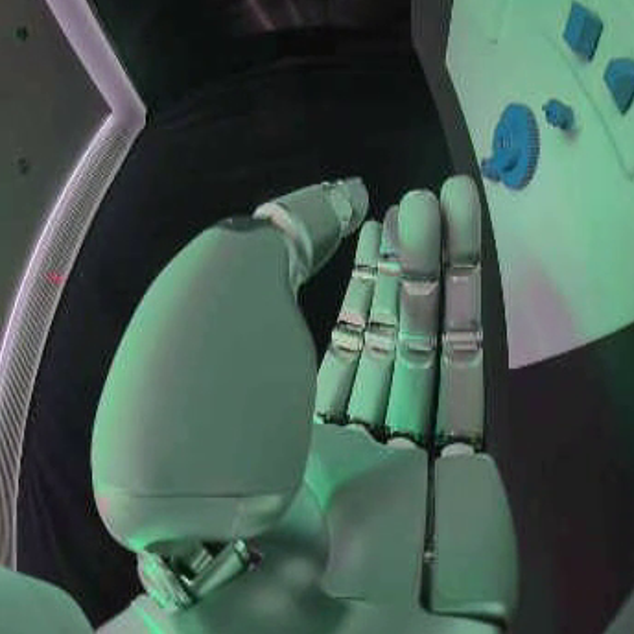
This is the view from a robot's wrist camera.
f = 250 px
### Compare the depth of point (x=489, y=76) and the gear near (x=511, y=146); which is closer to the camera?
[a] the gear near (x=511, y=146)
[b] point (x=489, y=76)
a

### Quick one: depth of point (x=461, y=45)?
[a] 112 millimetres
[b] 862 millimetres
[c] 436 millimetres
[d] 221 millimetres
d

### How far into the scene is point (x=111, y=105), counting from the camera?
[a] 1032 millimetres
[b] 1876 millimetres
a

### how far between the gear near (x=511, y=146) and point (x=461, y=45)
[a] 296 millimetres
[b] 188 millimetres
b

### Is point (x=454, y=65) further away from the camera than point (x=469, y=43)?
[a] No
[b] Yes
b

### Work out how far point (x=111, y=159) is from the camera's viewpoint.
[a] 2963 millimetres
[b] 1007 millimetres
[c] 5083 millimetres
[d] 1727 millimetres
b

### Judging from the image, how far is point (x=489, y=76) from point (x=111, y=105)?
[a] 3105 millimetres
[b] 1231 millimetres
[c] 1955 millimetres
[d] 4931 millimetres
c

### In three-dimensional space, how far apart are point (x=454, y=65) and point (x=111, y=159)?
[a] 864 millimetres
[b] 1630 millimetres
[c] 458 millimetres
b

